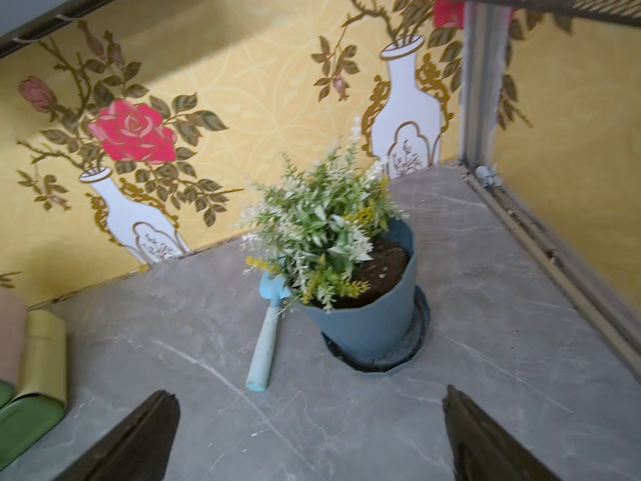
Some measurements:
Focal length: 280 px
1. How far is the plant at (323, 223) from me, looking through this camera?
23.0 centimetres
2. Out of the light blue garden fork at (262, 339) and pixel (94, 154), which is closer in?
the light blue garden fork at (262, 339)
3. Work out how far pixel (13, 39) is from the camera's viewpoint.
26.9 centimetres
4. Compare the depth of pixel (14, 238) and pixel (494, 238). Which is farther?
pixel (14, 238)
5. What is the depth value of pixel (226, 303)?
46.8 centimetres
